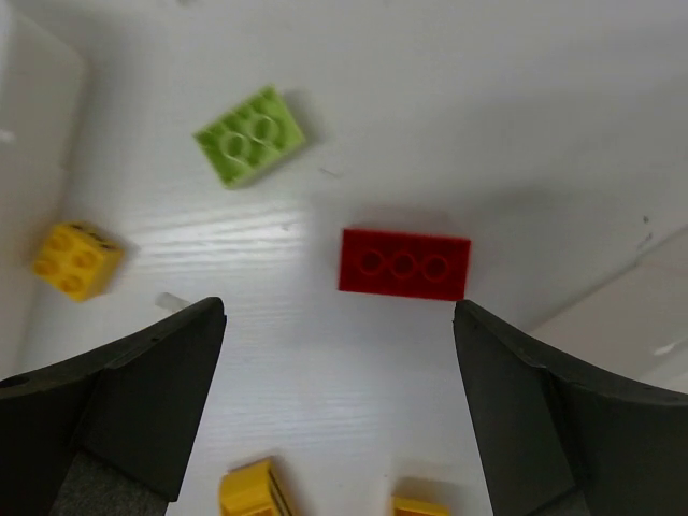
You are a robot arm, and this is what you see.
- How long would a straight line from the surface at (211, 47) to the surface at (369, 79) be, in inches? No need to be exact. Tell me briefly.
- Roughly 3 inches in a straight line.
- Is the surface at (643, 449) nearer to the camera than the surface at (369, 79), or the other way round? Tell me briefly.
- The surface at (643, 449) is closest.
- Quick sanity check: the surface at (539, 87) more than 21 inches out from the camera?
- no
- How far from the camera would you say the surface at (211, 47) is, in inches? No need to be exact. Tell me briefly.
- 9 inches from the camera.
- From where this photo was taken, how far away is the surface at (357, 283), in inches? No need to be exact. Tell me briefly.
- It's about 8 inches away.
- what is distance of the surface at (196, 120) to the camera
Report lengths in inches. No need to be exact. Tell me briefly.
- The camera is 9 inches from the surface at (196, 120).
